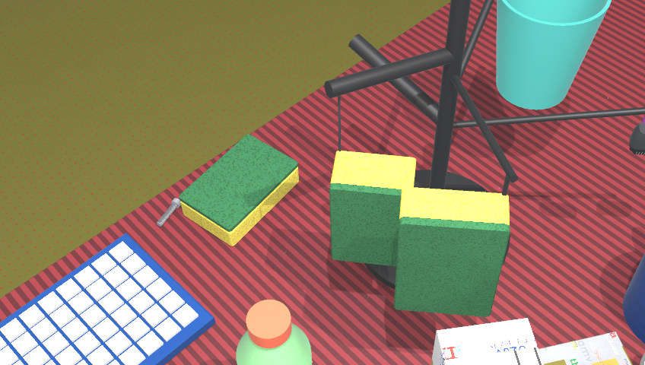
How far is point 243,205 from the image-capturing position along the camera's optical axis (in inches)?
30.49

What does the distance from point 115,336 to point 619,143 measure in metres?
0.532

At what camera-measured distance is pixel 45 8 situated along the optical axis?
219.2cm

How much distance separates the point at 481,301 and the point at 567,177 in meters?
0.282

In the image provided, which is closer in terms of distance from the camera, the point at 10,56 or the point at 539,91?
the point at 539,91

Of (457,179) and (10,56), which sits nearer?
(457,179)

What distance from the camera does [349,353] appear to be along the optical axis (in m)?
0.707

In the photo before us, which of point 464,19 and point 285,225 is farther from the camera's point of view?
point 285,225

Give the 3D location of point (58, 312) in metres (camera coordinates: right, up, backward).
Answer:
(-0.231, -0.113, -0.721)

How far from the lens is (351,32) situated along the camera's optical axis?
2.098 metres

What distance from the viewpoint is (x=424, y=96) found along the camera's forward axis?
2.177ft

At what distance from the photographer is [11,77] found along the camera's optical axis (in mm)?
2024

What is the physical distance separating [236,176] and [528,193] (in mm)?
286

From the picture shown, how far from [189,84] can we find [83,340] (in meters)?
1.346

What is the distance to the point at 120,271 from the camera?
2.449 feet

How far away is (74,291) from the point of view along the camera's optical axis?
28.91 inches

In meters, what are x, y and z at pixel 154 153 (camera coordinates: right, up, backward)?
(-0.378, 0.066, -1.854)

